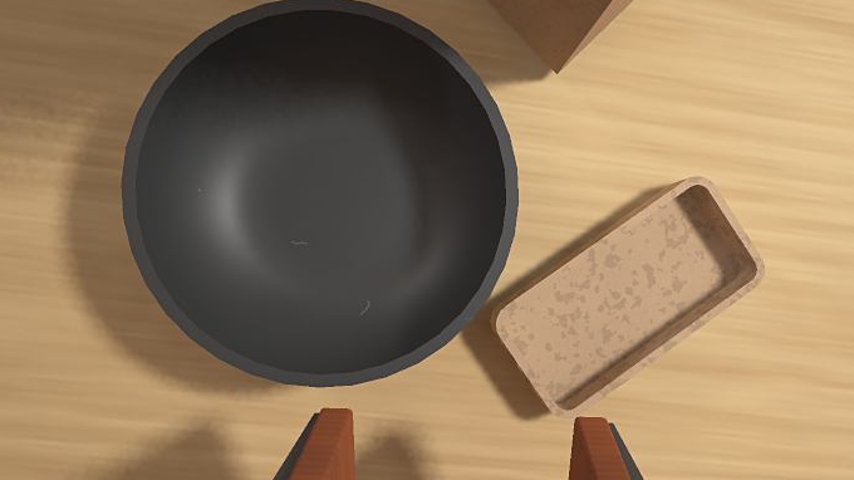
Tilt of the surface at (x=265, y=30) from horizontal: 78°
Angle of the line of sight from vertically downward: 3°
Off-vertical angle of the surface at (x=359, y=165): 90°
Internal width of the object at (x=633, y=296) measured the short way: 3 cm
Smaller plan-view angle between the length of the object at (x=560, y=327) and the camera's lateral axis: 34°
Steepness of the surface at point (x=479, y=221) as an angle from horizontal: 56°
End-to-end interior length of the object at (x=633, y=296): 7 cm
